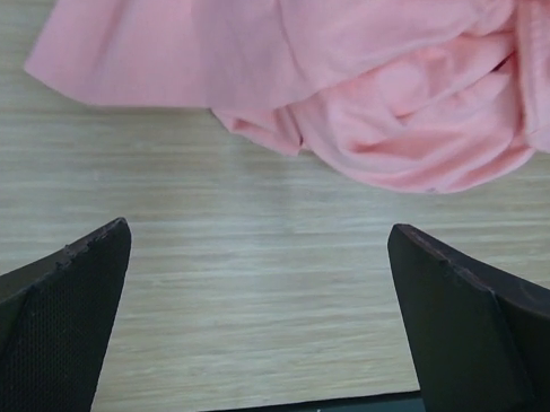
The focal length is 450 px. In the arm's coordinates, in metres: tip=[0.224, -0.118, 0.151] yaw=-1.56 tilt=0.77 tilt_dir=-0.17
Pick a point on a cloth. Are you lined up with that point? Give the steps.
Cloth: at (419, 44)
Spot straight below the gripper: (227, 179)
Gap right in the image ≈ 0.099 m
Gap up in the image ≈ 0.079 m
Image right, in the arm's axes = (cos(yaw), sin(yaw)) = (cos(-1.56), sin(-1.56)) = (0.011, -1.000)
Image up, in the arm's axes = (-sin(yaw), cos(yaw)) = (1.000, 0.011)
Move = gap right * image right + gap up * image up = 0.099 * (0.011, -1.000) + 0.079 * (1.000, 0.011) = (0.080, -0.098) m
New position = tip + move = (0.224, -0.118) + (0.080, -0.098) = (0.304, -0.216) m
Length of the move = sqrt(0.080^2 + (-0.098)^2) = 0.127 m
Lined up (within 0.02 m)? 0.127 >= 0.02, so no
